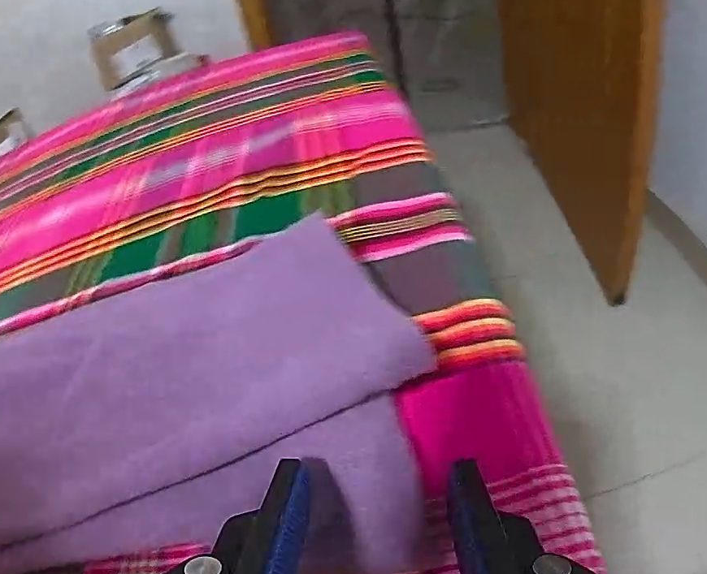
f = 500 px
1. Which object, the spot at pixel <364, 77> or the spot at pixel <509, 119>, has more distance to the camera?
The spot at pixel <509, 119>
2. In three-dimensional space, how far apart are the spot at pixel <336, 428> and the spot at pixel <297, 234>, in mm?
94 millimetres
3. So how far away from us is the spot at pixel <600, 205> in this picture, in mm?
1056 millimetres
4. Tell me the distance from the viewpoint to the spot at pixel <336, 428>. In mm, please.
142 millimetres
